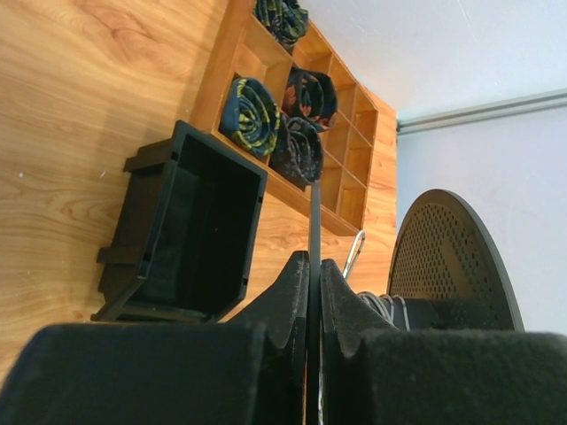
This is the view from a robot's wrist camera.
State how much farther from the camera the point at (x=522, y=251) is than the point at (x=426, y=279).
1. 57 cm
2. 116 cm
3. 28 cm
1. 57 cm
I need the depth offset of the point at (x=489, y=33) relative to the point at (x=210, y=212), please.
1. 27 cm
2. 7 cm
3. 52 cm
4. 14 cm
4. 14 cm
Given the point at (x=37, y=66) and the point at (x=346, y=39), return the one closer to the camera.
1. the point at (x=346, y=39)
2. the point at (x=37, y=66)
2. the point at (x=37, y=66)
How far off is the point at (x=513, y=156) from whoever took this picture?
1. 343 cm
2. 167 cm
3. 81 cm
3. 81 cm
